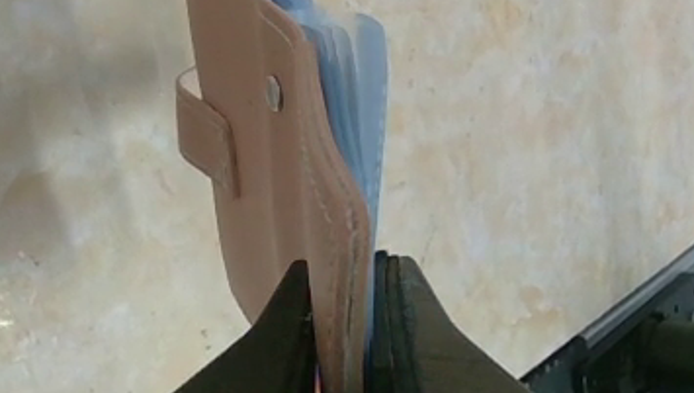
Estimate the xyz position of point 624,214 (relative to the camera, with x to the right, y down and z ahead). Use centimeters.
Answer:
(19.4, 1.2, 58.7)

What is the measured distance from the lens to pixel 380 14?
0.383 metres

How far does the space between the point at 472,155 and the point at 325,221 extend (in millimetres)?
327

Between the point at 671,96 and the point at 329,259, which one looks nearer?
the point at 329,259

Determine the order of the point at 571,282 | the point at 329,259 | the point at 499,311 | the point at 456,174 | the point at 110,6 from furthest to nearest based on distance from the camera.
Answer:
the point at 571,282, the point at 499,311, the point at 456,174, the point at 110,6, the point at 329,259

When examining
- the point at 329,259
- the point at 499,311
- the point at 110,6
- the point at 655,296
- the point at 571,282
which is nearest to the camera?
the point at 329,259

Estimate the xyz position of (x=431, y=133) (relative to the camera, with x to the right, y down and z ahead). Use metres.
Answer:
(0.041, -0.031, 0.415)

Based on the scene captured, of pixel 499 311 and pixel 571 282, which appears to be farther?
pixel 571 282

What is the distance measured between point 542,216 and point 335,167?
0.397 metres

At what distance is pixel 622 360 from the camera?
57.4 cm

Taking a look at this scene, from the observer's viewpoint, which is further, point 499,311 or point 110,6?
point 499,311

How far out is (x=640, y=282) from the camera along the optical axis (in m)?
0.612

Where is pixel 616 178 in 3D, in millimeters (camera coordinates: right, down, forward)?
(185, -12, 577)

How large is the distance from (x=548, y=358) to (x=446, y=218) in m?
0.145

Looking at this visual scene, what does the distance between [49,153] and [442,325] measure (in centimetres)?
19.0

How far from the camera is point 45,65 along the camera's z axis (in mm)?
265

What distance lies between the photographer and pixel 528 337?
1.637ft

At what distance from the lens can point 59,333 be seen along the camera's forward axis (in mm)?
274

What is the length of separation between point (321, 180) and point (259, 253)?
0.180 feet

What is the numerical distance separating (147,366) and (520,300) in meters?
0.254

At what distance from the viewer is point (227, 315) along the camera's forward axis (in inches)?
12.86

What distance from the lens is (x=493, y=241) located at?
464 mm

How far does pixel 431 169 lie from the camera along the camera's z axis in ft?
1.367
